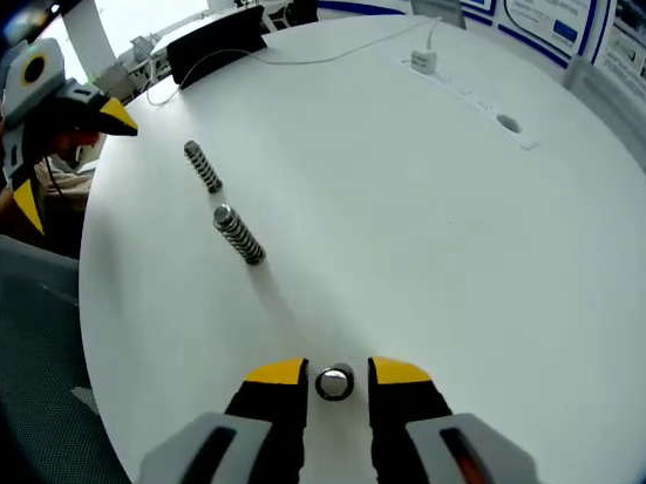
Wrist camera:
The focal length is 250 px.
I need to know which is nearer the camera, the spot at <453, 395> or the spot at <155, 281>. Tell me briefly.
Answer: The spot at <453, 395>.
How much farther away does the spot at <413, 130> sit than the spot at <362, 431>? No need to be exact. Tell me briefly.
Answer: 12 centimeters, approximately.
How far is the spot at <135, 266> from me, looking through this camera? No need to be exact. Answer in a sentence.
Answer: It's about 19 centimeters away.
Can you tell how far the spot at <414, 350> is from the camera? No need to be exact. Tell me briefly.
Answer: Roughly 14 centimeters from the viewpoint.
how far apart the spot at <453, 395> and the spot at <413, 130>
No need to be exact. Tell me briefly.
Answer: 25 centimeters or so.
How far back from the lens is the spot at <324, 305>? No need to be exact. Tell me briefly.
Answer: Approximately 16 centimeters.
